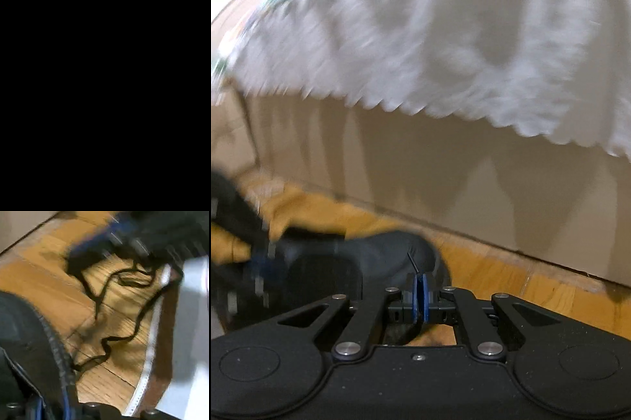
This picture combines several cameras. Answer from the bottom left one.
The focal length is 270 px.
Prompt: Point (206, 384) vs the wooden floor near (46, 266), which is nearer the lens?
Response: Point (206, 384) is closer.

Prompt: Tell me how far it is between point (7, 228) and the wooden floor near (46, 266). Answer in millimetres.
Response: About 85 millimetres apart.

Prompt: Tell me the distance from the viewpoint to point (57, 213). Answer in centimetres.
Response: Looks like 46 centimetres.

